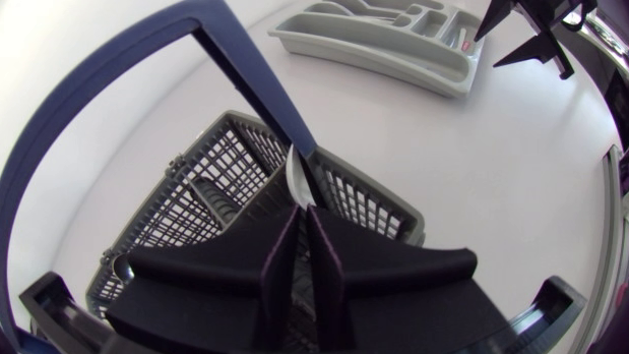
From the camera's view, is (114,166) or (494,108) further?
(114,166)

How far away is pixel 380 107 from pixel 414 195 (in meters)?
0.126

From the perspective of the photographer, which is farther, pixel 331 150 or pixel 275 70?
pixel 275 70

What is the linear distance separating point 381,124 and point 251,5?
581mm

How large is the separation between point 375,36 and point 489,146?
0.249 m

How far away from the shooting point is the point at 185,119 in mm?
383

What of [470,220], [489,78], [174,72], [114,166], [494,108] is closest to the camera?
[470,220]

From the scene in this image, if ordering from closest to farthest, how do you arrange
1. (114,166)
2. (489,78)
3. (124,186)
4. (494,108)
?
(494,108) → (489,78) → (124,186) → (114,166)

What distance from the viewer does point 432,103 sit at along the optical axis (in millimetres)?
259

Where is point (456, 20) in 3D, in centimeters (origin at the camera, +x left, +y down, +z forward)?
(-28.5, -29.4, 30.8)

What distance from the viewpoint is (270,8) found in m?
0.578

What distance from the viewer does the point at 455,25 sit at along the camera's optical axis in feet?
1.009

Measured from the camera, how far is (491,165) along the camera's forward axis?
7.84 inches

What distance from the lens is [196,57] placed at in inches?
19.56

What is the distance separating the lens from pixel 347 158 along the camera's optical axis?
25.1 centimetres

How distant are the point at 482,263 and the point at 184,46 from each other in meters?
0.703

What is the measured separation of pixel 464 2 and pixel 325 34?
44.8 centimetres

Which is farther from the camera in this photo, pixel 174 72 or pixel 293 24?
pixel 174 72

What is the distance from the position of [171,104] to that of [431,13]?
588mm

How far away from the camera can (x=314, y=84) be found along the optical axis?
331 mm

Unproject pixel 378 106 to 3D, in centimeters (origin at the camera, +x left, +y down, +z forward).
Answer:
(-8.3, -8.9, 27.8)

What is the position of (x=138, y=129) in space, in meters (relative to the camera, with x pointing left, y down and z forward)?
(0.429, -0.107, 0.435)

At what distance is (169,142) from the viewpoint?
36.1cm
